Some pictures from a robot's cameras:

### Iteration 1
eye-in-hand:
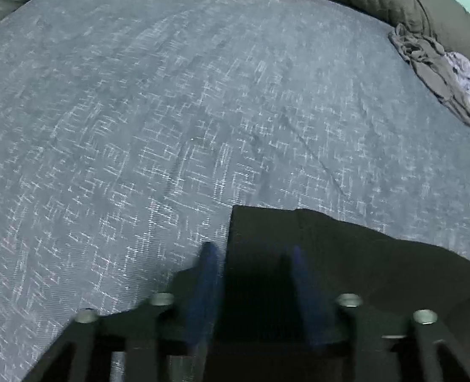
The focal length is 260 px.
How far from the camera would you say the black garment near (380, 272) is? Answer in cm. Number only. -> 15.9
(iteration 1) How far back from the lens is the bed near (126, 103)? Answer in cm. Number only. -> 22.7
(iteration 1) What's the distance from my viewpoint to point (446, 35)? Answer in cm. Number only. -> 39.8

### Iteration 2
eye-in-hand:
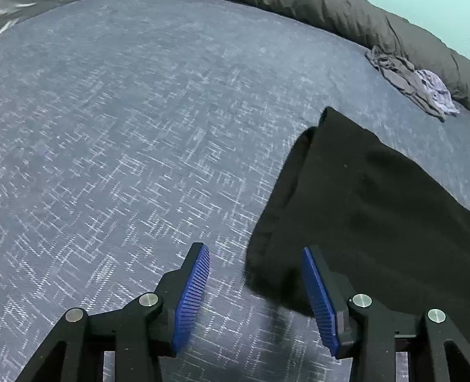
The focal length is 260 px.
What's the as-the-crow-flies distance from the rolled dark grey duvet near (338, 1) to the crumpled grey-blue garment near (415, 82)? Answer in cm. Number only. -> 31.6
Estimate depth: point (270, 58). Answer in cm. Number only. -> 40.7

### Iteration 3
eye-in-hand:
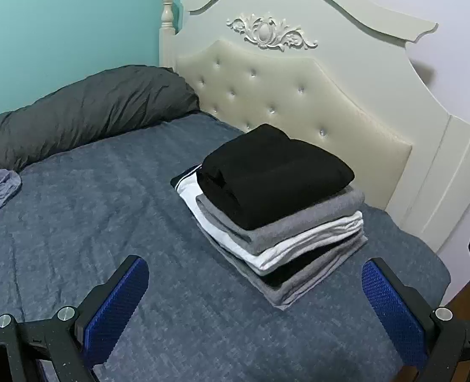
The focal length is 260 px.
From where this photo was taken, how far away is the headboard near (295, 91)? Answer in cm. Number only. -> 71.1
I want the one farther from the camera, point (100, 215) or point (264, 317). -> point (100, 215)
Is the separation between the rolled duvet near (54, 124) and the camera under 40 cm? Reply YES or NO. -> NO.
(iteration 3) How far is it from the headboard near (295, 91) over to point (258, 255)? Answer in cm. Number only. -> 53.6
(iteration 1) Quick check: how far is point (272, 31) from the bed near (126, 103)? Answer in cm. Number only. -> 24.4
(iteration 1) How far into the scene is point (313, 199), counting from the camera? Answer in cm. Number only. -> 21.3
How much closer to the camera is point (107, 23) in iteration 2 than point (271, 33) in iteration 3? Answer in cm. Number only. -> 30.2
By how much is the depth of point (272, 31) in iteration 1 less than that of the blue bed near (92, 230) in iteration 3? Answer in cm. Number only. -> 24.8
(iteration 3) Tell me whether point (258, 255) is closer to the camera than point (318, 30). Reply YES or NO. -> YES.
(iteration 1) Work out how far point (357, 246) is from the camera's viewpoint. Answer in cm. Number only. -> 16.6
